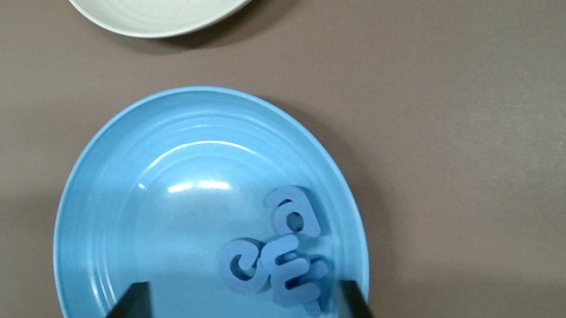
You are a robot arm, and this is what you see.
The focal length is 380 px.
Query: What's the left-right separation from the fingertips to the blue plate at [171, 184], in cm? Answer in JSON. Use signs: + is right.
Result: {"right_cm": -5.5}
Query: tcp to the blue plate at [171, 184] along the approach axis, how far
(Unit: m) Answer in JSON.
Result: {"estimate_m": 0.096}
